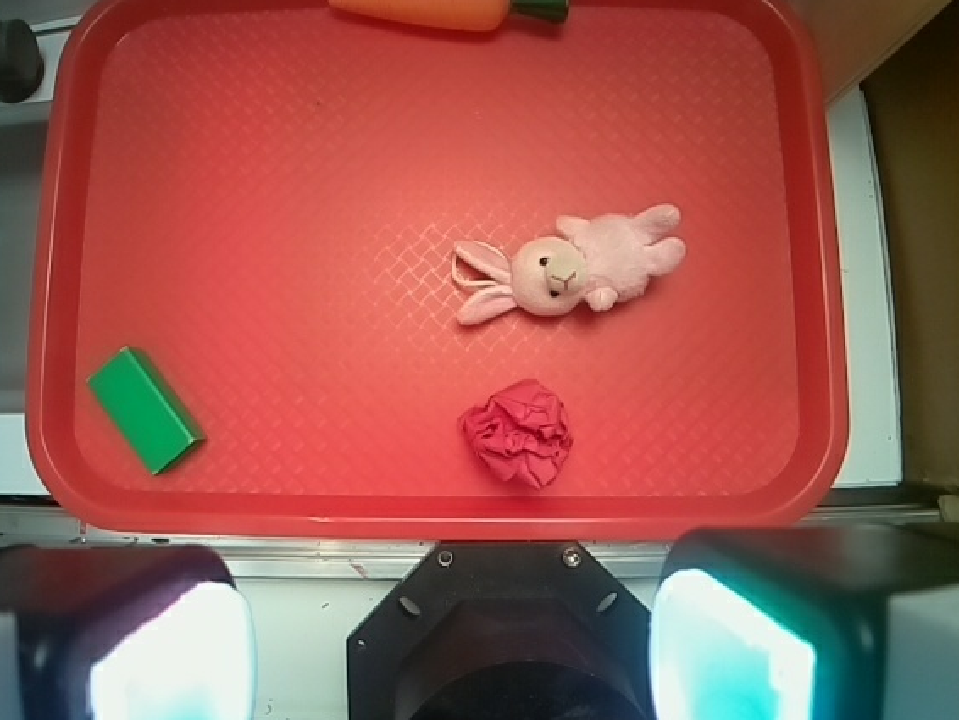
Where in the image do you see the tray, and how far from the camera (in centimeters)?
(422, 512), 27.1 cm
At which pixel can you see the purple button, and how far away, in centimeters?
No purple button visible.
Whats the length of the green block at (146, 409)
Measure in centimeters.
6.2
